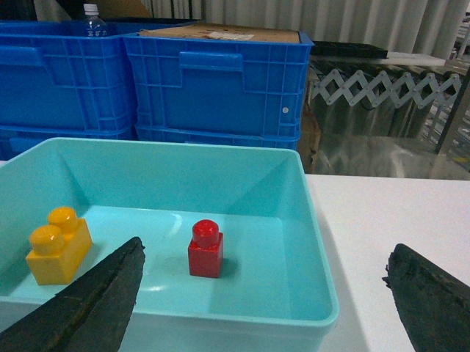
In the approach direction, what's the distance between the fingertips and the yellow brick?
=> approx. 5.1 inches
How far to the left or right of where the gripper is pointing is the yellow brick?
=> left: 7.1 inches
How far must I translate sideways so my jaws align with the red block?
=> left: 1.8 inches
The blue box is on the left or the right of the end effector?
=> right
